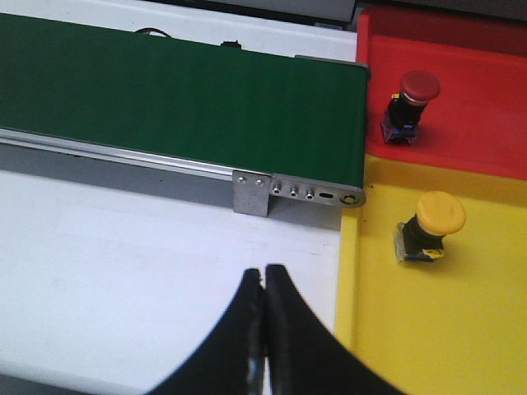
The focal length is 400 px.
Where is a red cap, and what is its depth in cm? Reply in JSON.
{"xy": [422, 86], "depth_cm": 39.0}
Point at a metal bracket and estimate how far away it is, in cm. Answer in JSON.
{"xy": [251, 187], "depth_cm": 35.6}
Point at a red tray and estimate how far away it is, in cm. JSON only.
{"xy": [473, 125], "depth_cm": 47.0}
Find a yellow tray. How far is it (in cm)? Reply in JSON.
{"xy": [440, 327], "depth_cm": 34.4}
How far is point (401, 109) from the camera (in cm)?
41.4
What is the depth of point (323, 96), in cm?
39.1
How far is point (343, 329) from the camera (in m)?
0.32
